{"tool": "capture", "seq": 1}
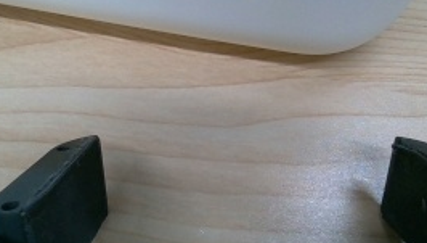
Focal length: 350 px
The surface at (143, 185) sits 10.4 cm from the camera.
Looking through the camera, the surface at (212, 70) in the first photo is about 12.6 cm away.
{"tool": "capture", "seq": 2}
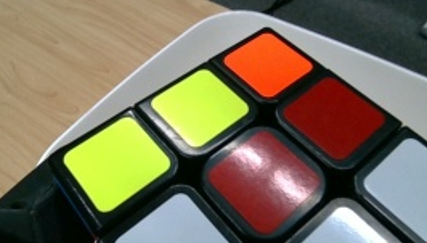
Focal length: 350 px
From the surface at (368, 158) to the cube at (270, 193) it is 2.2 cm.
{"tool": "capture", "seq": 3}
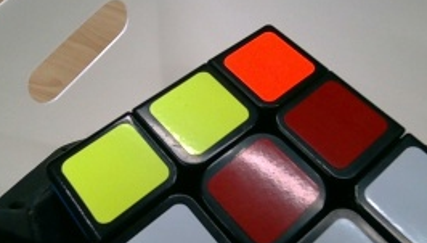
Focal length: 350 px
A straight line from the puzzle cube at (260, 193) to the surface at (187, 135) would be 2.0 cm long.
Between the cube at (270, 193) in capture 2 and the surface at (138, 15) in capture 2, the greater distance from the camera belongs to the surface at (138, 15) in capture 2.
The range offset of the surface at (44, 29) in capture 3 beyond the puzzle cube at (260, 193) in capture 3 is 12.5 cm.
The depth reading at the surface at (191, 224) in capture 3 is 6.5 cm.
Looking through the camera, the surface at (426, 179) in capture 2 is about 6.9 cm away.
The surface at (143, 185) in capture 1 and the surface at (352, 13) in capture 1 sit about 7.8 cm from each other.
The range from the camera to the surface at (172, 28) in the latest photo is 26.8 cm.
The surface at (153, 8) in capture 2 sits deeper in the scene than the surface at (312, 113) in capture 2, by 42.1 cm.
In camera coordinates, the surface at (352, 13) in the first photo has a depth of 10.0 cm.
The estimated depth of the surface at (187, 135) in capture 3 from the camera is 7.4 cm.
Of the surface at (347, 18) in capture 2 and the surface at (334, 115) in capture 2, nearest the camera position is the surface at (334, 115) in capture 2.
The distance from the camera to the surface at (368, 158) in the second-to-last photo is 7.1 cm.
